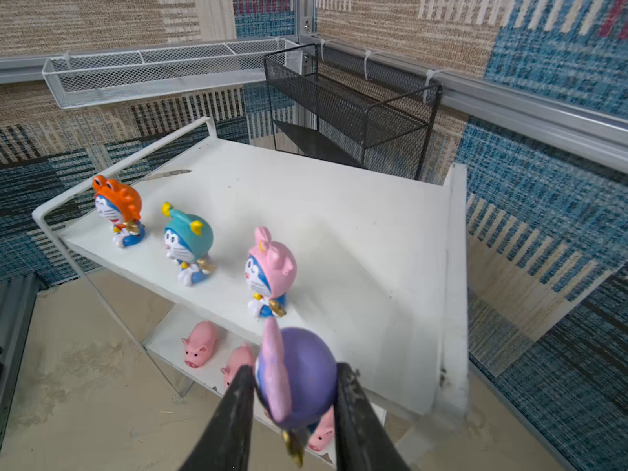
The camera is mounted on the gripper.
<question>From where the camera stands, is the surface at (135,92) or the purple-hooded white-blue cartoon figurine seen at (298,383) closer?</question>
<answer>The purple-hooded white-blue cartoon figurine seen at (298,383).</answer>
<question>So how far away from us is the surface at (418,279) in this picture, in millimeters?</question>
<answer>Around 182 mm.</answer>
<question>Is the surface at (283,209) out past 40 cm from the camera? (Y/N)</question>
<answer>N.</answer>
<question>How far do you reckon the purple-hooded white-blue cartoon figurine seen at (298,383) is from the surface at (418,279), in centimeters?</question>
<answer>Around 12.8 cm.</answer>
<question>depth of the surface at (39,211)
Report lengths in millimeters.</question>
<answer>Around 183 mm.</answer>
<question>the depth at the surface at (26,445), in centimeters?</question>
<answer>Around 36.6 cm.</answer>
